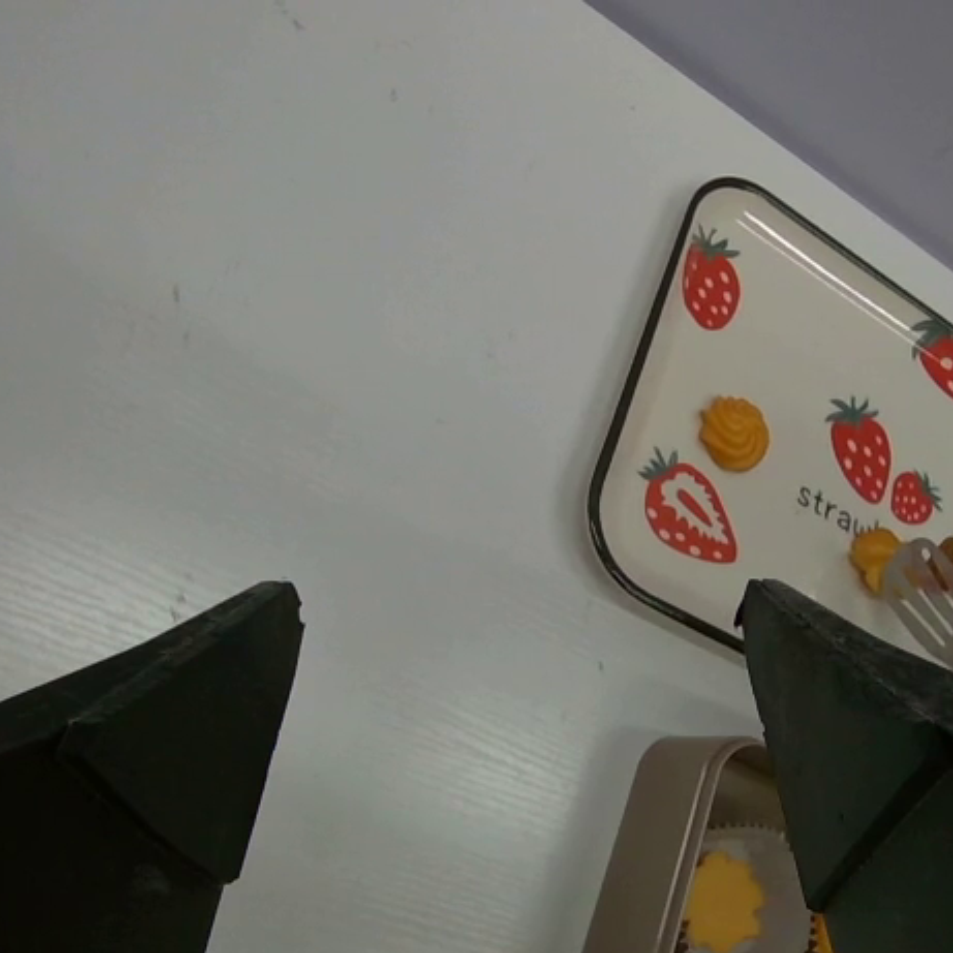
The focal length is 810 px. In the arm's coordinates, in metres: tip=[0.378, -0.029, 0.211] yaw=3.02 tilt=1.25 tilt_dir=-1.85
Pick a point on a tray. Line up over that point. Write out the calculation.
Tray: at (902, 428)
Spot straight below the gripper: (330, 693)
Error right in the image ≈ 0.325 m
Error up in the image ≈ 0.167 m
Image right, in the arm's axes = (cos(yaw), sin(yaw)) = (cos(3.02), sin(3.02)) = (-0.993, 0.121)
Image up, in the arm's axes = (-sin(yaw), cos(yaw)) = (-0.121, -0.993)
Move = error right × image right + error up × image up = 0.325 × (-0.993, 0.121) + 0.167 × (-0.121, -0.993) = (-0.343, -0.127) m
Goal = tip + move = (0.378, -0.029) + (-0.343, -0.127) = (0.035, -0.156) m
Distance to move = √((-0.343)² + (-0.127)²) = 0.366 m
Lined up before moving (within 0.02 m)? 0.366 ≥ 0.02, so no
